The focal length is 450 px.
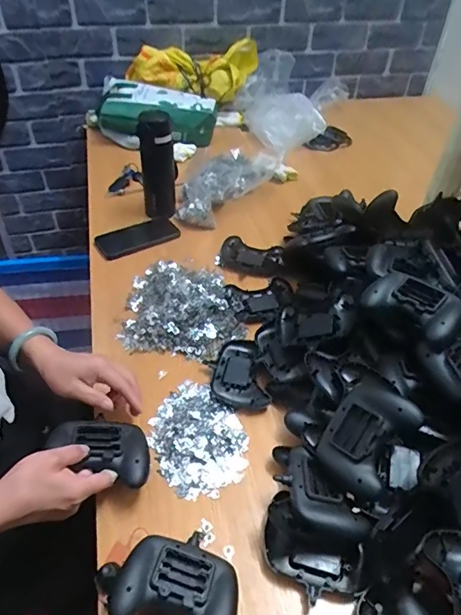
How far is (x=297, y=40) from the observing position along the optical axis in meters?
1.62

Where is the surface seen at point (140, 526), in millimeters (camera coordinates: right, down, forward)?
(-108, 263, 545)

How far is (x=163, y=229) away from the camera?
1087 mm

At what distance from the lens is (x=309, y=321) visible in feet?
2.29

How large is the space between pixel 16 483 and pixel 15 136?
2.18 metres

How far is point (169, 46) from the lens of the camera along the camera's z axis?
5.202ft

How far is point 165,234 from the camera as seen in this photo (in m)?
1.08

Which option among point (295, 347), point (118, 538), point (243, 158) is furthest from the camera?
point (243, 158)

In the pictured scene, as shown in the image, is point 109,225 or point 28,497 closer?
point 28,497

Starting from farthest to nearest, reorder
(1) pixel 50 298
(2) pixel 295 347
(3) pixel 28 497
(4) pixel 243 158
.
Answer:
(1) pixel 50 298 > (4) pixel 243 158 > (2) pixel 295 347 > (3) pixel 28 497

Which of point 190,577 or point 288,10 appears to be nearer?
point 190,577

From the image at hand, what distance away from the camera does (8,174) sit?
2.34 m

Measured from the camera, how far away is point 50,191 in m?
2.38

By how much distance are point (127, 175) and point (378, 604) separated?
120.6 centimetres

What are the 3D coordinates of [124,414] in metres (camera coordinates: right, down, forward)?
(-0.154, 0.155, 0.659)

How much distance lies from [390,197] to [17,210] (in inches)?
87.73

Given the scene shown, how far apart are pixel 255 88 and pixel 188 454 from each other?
145.3 cm

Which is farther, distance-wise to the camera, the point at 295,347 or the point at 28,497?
the point at 295,347

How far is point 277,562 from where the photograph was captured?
50.8 centimetres

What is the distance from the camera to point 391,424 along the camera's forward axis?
20.85 inches

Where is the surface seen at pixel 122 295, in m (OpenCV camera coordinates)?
(-0.215, -0.024, 0.900)

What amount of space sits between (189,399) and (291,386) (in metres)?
0.15

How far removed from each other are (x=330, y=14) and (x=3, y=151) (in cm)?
181.6
